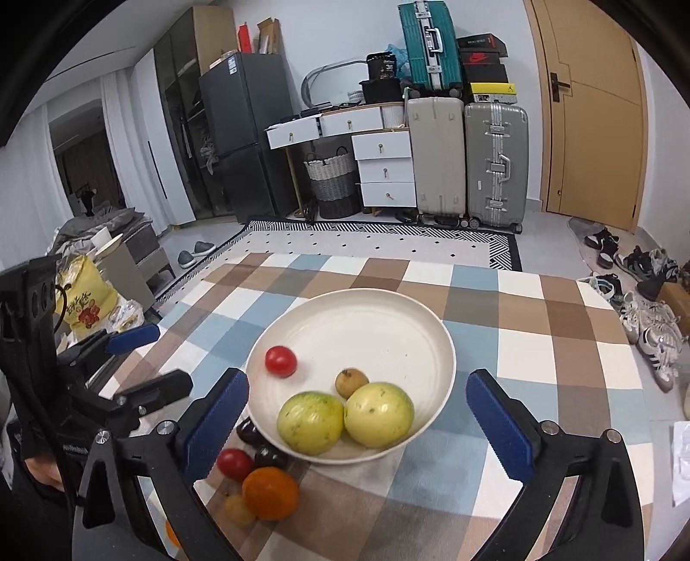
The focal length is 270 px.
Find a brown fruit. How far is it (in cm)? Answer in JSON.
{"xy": [350, 378], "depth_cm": 24.6}
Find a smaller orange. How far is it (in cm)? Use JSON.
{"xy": [269, 491], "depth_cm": 15.6}
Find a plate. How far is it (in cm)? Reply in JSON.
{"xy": [384, 334], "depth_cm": 31.4}
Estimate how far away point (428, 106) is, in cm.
124.3
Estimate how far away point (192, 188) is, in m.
2.591
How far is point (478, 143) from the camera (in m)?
1.254
